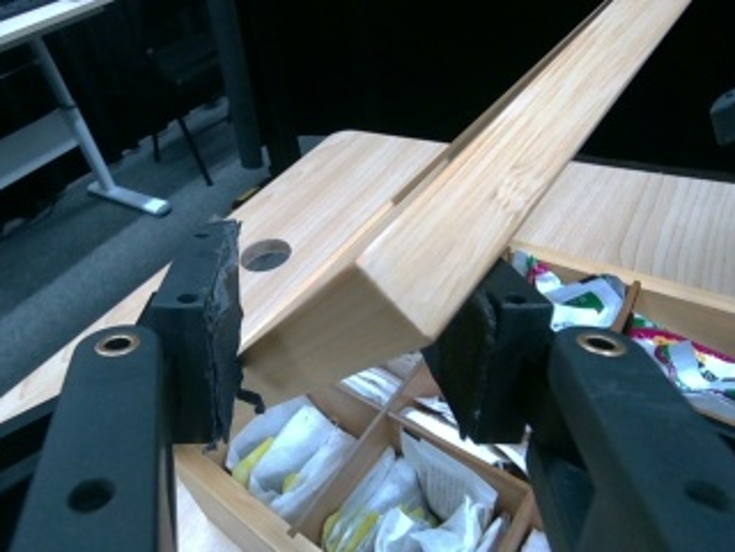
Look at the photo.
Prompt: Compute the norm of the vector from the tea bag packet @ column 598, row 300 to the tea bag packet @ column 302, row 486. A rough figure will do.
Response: 19 cm.

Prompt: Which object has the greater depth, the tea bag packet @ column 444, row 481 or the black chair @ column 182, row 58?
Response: The black chair.

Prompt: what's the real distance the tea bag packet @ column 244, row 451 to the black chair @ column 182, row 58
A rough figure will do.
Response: 193 cm.

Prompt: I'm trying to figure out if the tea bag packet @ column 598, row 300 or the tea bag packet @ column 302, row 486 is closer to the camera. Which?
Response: The tea bag packet @ column 302, row 486.

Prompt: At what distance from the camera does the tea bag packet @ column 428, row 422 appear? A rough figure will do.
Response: 24 cm.

